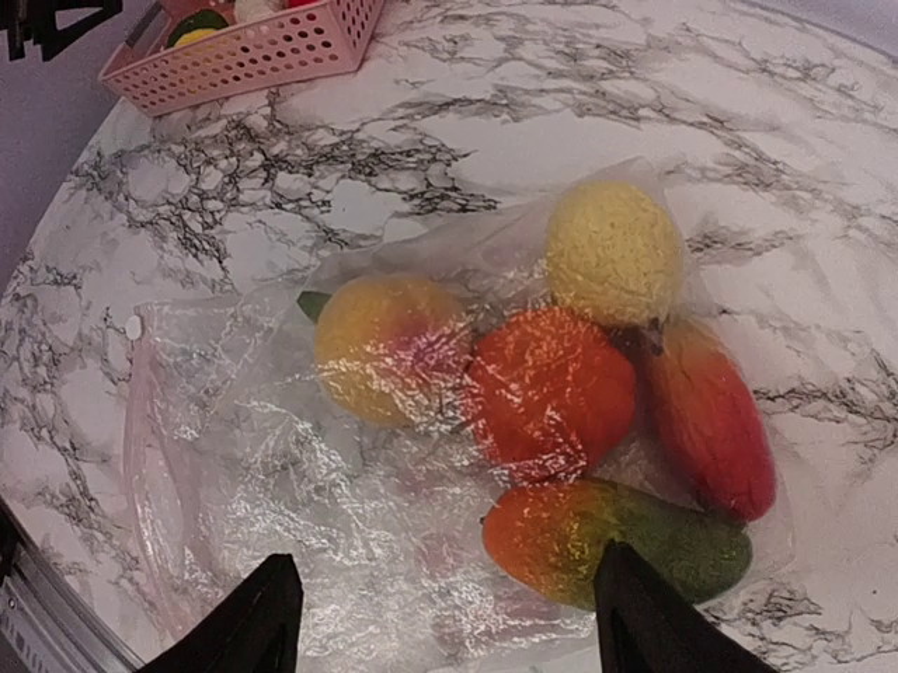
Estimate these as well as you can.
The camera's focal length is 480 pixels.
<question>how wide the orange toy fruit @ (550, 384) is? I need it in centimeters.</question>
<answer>7.2 centimeters</answer>
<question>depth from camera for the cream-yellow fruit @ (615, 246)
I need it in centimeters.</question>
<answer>19.4 centimeters</answer>
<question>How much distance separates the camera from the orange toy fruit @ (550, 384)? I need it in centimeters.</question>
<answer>19.6 centimeters</answer>
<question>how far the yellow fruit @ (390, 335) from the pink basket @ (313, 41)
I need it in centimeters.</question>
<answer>29.1 centimeters</answer>
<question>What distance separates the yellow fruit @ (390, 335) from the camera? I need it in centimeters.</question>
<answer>20.4 centimeters</answer>
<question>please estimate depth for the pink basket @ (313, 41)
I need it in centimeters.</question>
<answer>34.2 centimeters</answer>
